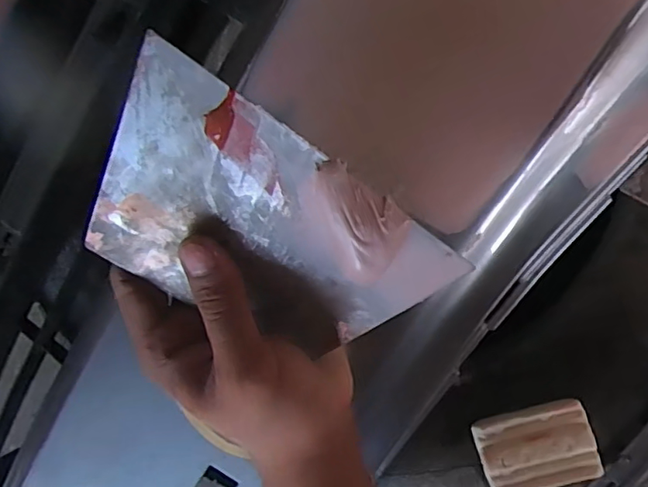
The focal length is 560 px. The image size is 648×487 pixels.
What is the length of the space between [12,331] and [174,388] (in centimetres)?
22.4

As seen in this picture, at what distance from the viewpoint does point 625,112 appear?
0.988ft

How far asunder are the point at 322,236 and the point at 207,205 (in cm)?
4.7

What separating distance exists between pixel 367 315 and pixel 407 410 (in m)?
0.131

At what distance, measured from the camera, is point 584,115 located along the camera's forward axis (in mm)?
300

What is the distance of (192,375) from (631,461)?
295 millimetres

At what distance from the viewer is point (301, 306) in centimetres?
24.7

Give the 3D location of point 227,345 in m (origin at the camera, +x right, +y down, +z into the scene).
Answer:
(-0.039, 0.041, 0.223)

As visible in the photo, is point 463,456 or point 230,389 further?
point 463,456

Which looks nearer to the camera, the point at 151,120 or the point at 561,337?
the point at 151,120

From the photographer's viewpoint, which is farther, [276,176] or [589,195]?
[589,195]

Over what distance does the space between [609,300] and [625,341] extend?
29mm

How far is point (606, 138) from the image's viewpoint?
30.3cm

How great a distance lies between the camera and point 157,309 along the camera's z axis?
24.8 centimetres

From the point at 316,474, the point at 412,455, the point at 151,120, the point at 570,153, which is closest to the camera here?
the point at 151,120

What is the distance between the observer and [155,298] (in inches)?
9.82

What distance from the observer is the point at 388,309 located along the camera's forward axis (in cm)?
24.0

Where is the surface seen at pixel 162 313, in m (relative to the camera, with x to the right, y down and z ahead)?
(-0.072, 0.031, 0.249)

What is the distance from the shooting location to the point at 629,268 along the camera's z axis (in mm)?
376

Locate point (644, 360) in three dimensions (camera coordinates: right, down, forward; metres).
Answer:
(0.212, 0.077, 0.368)

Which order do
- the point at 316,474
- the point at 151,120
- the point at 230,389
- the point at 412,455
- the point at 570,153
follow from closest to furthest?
1. the point at 151,120
2. the point at 230,389
3. the point at 316,474
4. the point at 570,153
5. the point at 412,455

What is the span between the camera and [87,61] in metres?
0.327

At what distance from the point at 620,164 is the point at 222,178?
223mm
